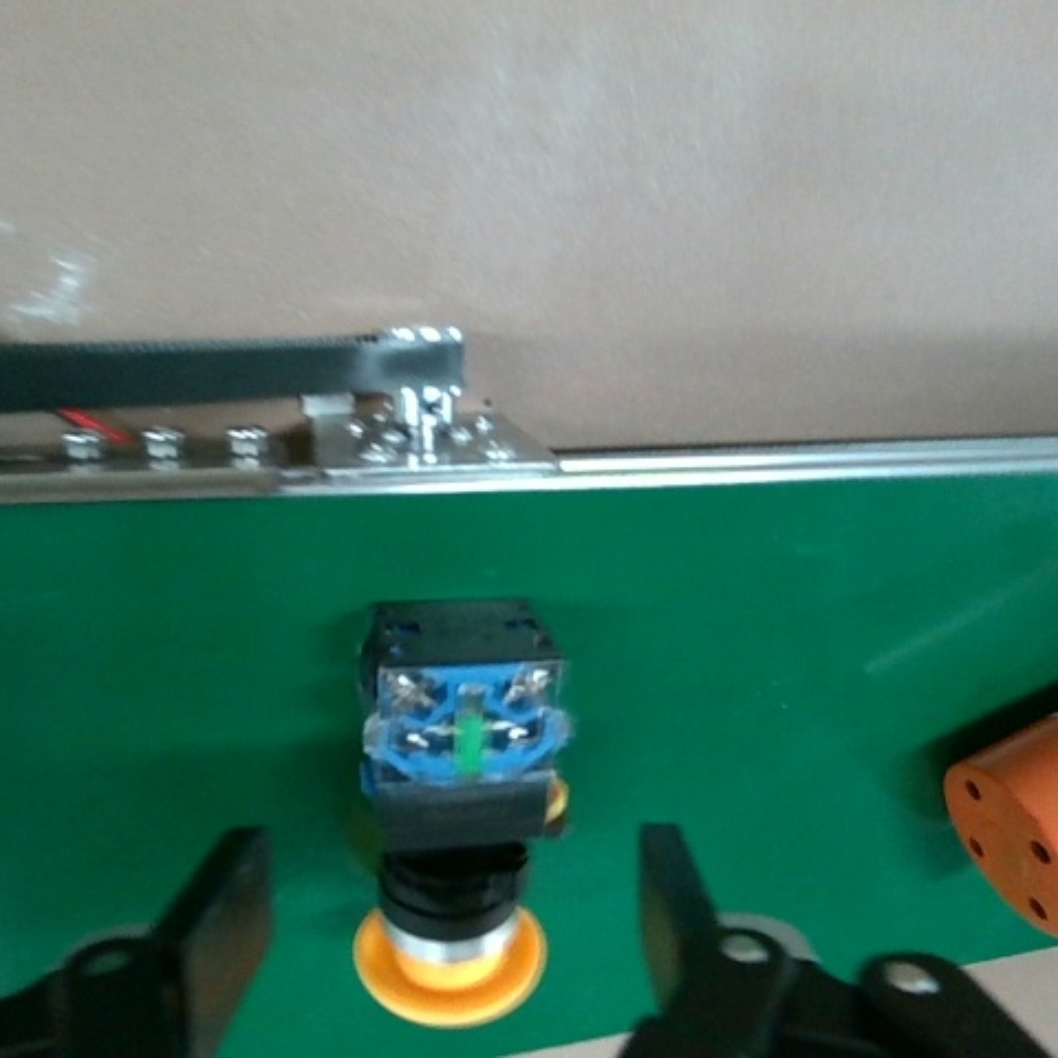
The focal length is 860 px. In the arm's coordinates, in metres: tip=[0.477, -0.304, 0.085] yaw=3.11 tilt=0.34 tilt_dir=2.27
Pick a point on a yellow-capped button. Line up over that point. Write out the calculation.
Yellow-capped button: pixel (459, 750)
Going straight down, the gripper lands at: (454, 855)
Gap right in the image ≈ 0.002 m
Gap up in the image ≈ 0.024 m
Image right, in the arm's axes = (cos(yaw), sin(yaw)) = (cos(3.11), sin(3.11)) = (-1.000, 0.032)
Image up, in the arm's axes = (-sin(yaw), cos(yaw)) = (-0.032, -1.000)
Move = gap right × image right + gap up × image up = 0.002 × (-1.000, 0.032) + 0.024 × (-0.032, -1.000) = (-0.003, -0.024) m
Target = tip + move = (0.477, -0.304) + (-0.003, -0.024) = (0.474, -0.328) m
Distance to move = √((-0.003)² + (-0.024)²) = 0.024 m
Lined up already (within 0.02 m)? 0.024 ≥ 0.02, so no
